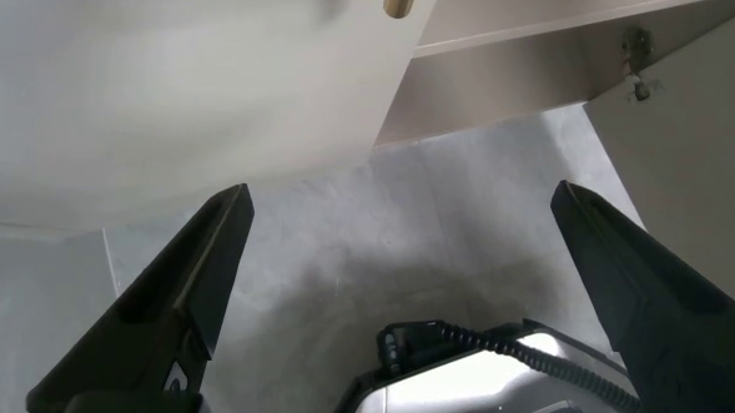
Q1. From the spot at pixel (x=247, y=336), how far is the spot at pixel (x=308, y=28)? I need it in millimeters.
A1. approx. 564 millimeters

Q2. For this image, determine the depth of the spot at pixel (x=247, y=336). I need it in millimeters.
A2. approx. 668 millimeters

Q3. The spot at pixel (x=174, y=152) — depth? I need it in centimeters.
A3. approx. 37.0 centimeters

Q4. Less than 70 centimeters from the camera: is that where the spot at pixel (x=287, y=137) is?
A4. yes

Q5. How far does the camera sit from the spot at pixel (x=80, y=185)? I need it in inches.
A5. approx. 15.1 inches

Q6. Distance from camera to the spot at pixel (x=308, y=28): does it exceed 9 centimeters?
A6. yes

